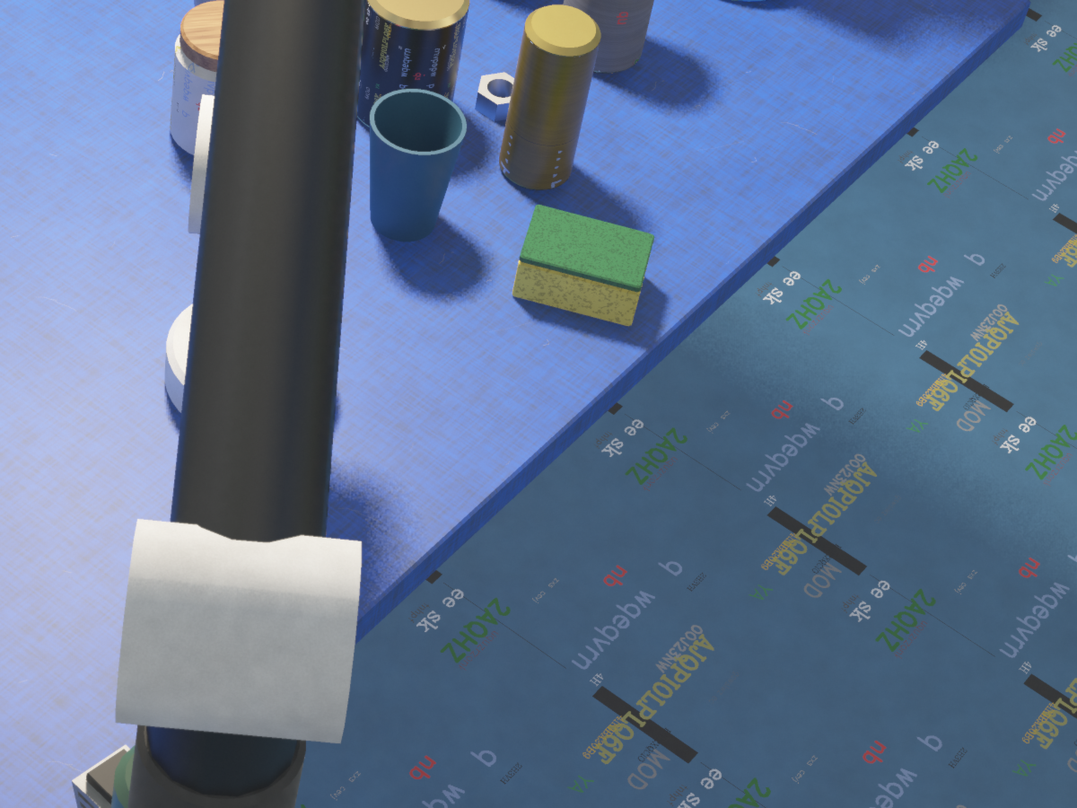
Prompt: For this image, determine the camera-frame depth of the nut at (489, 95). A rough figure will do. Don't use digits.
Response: one hundred ninety-three centimetres

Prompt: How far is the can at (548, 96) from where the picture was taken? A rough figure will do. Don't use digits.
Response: one hundred eighty-two centimetres

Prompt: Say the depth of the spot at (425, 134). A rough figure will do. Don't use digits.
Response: one hundred eighty-three centimetres

